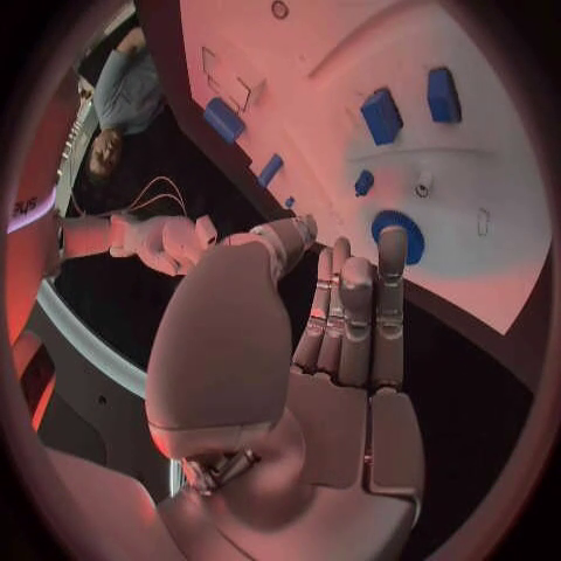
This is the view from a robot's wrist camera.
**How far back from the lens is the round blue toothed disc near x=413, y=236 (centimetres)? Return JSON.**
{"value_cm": 11.6}

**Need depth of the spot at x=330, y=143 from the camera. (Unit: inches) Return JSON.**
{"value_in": 4.7}

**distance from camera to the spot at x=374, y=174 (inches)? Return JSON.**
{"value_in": 4.4}

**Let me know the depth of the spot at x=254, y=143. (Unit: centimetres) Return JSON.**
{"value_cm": 21.1}

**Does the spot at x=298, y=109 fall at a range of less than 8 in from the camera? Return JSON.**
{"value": true}

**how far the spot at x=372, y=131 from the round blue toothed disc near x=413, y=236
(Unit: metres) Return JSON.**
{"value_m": 0.092}

